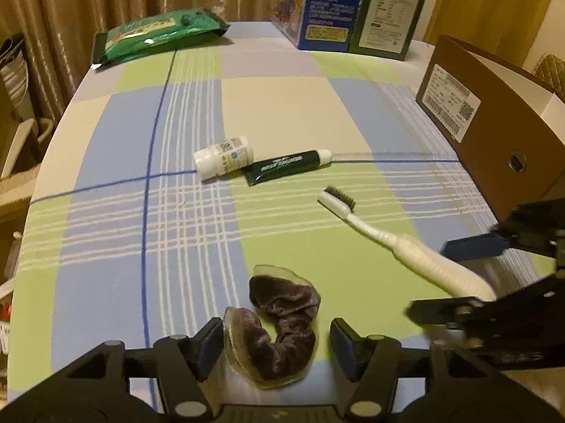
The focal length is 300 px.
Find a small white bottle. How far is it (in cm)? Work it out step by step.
Position in the image: (229, 155)
Endpoints: (195, 167), (251, 147)
Span in pixels = sqrt((251 - 195)^2 + (167 - 147)^2) = 59 px
Actual span ≈ 4.7 cm
Depth = focal length * actual span / span in pixels = 300 * 4.7 / 59 = 23.9 cm
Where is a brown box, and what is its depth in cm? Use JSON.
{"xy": [522, 146], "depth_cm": 20.4}
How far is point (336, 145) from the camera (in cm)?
28.1
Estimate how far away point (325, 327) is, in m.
0.184
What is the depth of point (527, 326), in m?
0.109
